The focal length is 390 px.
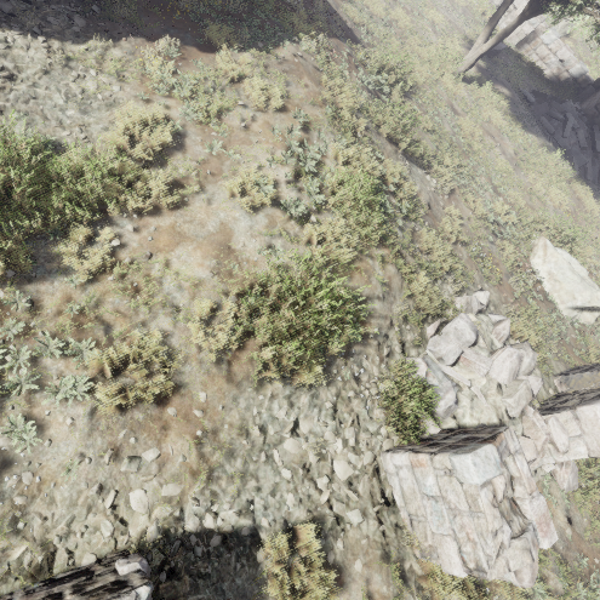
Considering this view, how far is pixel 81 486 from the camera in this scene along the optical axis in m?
3.99

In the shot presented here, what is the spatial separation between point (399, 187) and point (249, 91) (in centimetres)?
369

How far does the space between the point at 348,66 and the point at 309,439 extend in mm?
8941

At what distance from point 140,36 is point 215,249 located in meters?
4.94

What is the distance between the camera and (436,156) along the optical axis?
1104 cm

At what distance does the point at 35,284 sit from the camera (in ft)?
15.4

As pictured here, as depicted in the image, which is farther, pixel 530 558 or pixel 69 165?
pixel 69 165

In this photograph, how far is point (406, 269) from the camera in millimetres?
6851

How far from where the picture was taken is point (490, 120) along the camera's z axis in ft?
46.3

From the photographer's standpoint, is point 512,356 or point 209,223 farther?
point 512,356

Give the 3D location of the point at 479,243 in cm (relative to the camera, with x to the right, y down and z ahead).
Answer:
(451, -148, 1014)

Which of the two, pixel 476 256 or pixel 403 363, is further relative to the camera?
pixel 476 256

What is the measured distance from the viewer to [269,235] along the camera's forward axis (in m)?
5.93

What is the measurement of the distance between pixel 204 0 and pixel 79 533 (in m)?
9.95

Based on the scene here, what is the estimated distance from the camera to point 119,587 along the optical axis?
10.1 feet

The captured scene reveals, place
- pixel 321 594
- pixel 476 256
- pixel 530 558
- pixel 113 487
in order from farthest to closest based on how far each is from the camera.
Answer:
pixel 476 256
pixel 530 558
pixel 321 594
pixel 113 487

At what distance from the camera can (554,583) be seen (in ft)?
20.8

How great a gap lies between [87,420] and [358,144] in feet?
22.6

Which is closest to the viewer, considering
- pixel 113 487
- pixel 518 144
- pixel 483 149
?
pixel 113 487

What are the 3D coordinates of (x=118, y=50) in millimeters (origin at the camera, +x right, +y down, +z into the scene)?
(-3405, -4672, 6748)

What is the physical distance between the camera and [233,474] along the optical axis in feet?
15.3

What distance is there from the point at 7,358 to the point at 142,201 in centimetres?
270

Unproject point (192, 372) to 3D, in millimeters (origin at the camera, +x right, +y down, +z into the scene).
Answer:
(-1369, 899, 4839)
